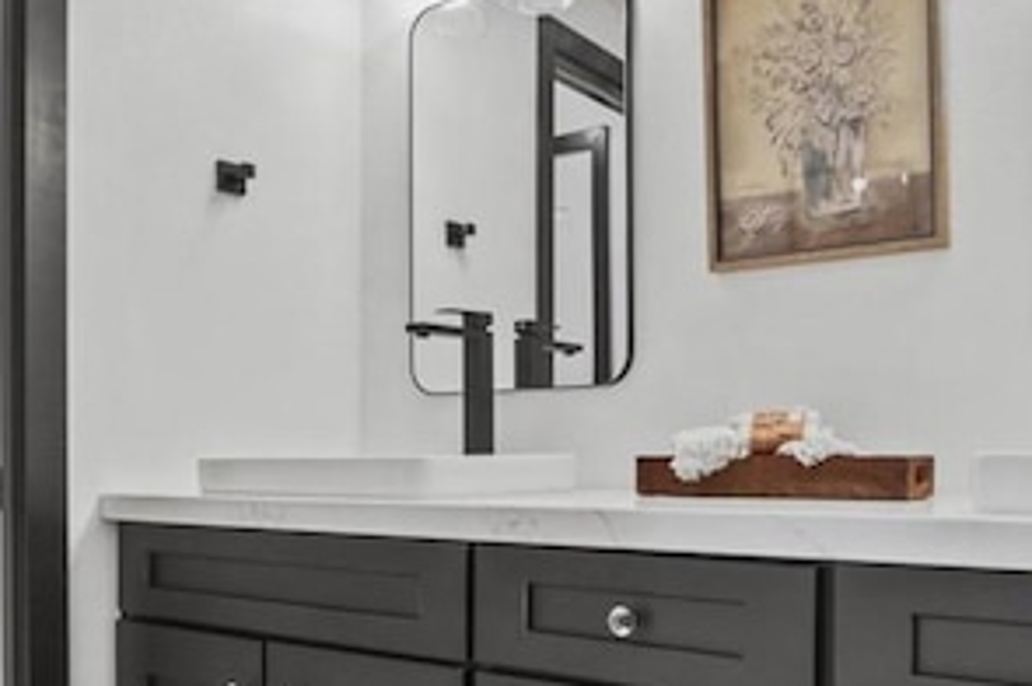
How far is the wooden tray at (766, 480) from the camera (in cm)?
139.6
